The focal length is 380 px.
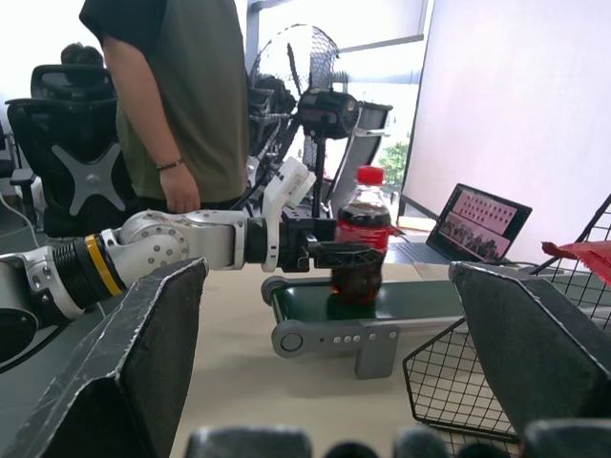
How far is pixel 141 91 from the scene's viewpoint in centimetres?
83.8

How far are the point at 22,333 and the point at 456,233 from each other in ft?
3.22

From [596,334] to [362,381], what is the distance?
37.2 centimetres

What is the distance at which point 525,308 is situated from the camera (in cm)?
7.3

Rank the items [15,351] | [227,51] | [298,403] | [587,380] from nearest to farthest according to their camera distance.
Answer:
[587,380] → [15,351] → [298,403] → [227,51]

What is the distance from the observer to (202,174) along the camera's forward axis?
3.130ft

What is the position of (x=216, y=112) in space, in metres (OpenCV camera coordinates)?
(-0.207, -0.288, 0.927)

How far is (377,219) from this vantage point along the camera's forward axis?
0.39 metres

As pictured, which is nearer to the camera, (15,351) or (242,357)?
(15,351)

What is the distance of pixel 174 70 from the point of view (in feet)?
2.87

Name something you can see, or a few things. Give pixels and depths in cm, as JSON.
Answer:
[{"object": "person", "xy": [172, 94], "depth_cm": 88.7}, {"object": "bottle", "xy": [358, 235], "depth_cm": 39.5}]

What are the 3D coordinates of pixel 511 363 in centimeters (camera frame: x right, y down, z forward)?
(4.3, 2.8, 7.7)

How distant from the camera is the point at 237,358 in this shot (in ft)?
1.39

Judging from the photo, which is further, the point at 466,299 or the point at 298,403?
the point at 298,403

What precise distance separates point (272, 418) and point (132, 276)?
18.2cm

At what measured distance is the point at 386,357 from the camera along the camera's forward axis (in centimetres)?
40.5

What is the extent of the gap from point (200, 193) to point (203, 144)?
123 mm

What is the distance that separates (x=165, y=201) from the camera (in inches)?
37.47
